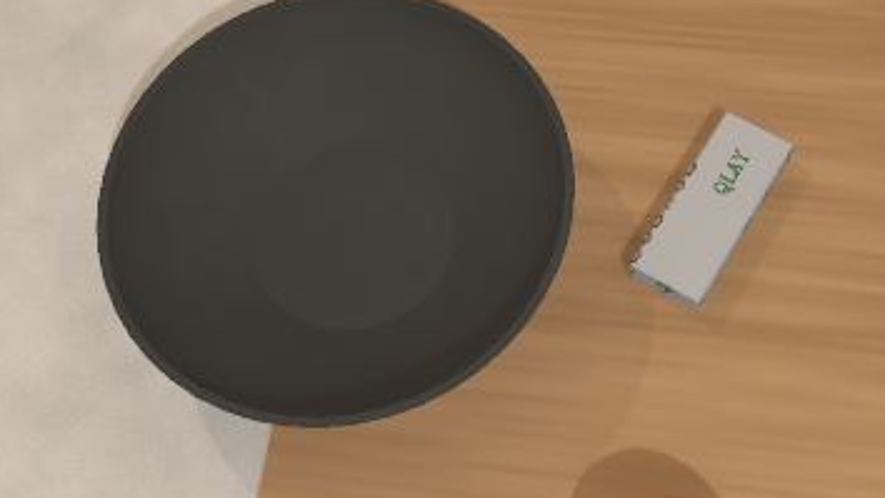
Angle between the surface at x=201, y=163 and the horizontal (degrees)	38 deg
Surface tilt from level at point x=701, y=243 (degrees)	0 deg
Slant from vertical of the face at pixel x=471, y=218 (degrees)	59 deg
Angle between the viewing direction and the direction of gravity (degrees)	23 deg
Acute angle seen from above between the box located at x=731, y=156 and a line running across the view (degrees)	56 deg
